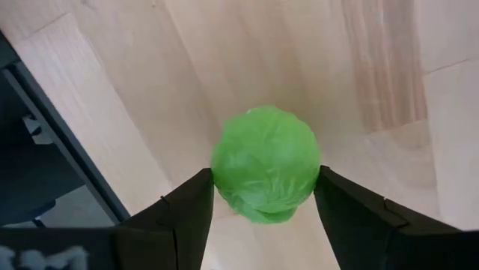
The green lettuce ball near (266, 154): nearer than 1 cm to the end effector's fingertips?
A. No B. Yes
A.
